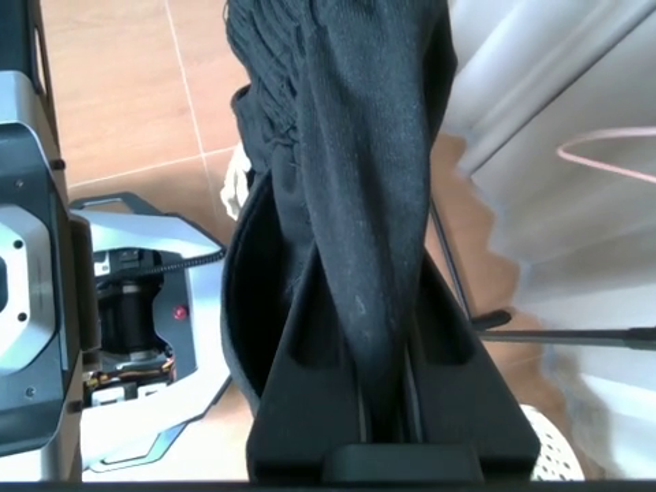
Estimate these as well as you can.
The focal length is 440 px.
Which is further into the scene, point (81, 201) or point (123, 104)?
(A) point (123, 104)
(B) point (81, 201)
A
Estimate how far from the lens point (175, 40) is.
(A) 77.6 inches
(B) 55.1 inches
B
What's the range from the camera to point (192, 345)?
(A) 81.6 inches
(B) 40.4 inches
B
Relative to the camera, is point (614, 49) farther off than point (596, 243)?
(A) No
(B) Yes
A
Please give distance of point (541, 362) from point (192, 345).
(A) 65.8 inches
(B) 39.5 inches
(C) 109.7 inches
B
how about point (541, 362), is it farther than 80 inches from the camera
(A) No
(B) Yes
A
